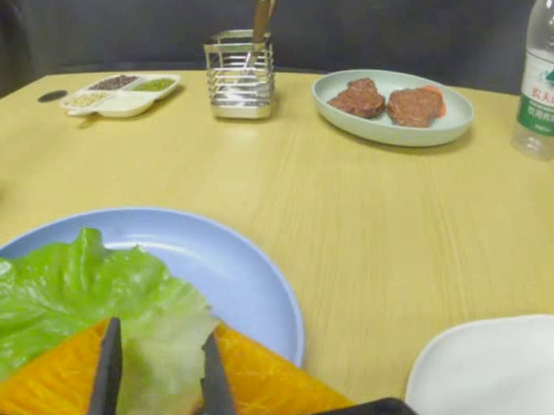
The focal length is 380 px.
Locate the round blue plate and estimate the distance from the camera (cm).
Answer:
[240,273], 21.6 cm

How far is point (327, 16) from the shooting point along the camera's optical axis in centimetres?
63.2

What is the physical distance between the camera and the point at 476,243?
0.874 ft

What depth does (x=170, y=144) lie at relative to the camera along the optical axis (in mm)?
387

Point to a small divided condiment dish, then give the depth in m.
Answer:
[121,92], 0.485 m

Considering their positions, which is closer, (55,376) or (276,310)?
(55,376)

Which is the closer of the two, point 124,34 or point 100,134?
point 100,134

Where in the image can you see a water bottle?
[544,72]

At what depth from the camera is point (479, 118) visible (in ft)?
1.526

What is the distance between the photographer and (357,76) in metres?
0.506

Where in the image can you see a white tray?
[500, 389]

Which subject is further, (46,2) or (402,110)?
(46,2)

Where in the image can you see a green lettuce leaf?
[67, 302]

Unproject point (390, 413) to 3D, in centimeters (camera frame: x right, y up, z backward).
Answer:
(3.4, -5.9, -8.0)

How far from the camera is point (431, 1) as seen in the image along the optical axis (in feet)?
1.864

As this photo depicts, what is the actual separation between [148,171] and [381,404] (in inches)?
12.40

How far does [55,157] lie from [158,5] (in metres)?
0.518

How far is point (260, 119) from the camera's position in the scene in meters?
0.436

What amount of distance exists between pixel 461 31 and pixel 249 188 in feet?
1.965

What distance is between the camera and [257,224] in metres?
0.277

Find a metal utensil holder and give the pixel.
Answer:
(239, 75)

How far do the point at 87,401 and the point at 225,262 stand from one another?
14.4 cm

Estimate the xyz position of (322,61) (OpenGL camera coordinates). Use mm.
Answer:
(105, 321, -694)
